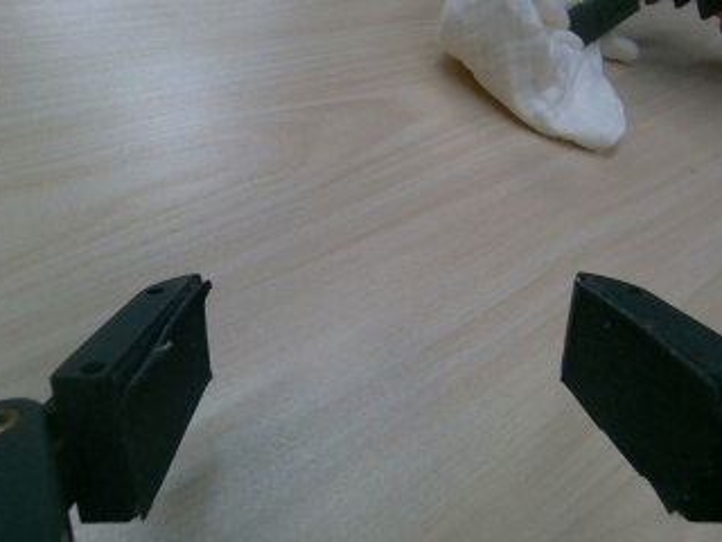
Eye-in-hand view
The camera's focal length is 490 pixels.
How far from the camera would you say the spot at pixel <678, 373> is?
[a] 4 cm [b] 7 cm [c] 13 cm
b

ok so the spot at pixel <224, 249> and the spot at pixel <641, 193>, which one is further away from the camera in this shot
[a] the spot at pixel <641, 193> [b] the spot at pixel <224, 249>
a

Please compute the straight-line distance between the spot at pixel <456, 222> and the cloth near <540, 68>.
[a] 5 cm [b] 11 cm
b

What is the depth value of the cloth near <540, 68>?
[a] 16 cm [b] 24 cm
b

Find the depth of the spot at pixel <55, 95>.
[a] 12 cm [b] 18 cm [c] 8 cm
b

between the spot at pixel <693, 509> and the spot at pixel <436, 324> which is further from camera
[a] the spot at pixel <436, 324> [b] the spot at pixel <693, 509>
a

